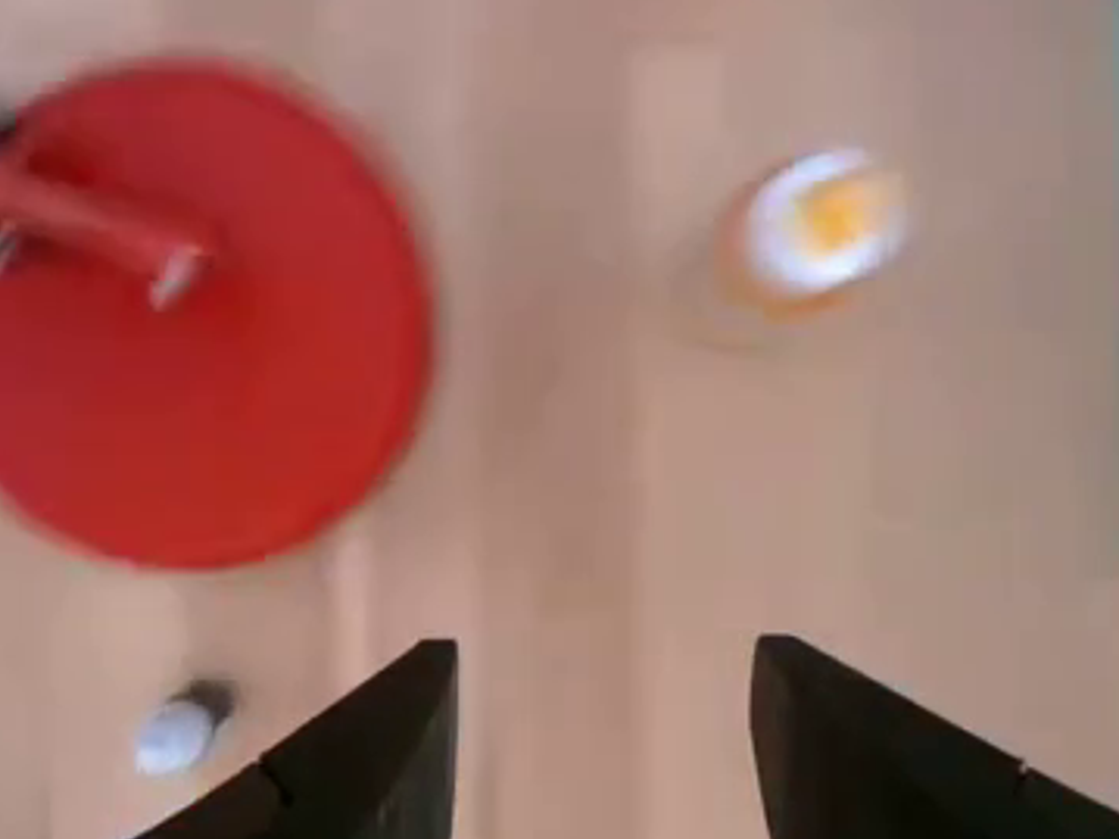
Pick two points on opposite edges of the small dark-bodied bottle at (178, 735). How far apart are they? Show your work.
True span ~ 3.5 cm
Edges: (142, 772), (230, 684)
Span in the image = sqrt((230 - 142)**2 + (772 - 684)**2) = 124 px
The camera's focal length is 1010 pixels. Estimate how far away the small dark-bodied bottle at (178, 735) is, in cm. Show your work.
Depth = focal length * true span / span in the image = 1010 * 3.5 / 124 = 28.5 cm
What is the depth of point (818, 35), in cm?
30.4
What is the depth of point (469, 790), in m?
0.304
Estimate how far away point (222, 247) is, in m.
0.277
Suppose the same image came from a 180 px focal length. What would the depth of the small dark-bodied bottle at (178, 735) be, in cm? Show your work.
Depth = focal length * true span / span in the image = 180 * 3.5 / 124 = 5.1 cm
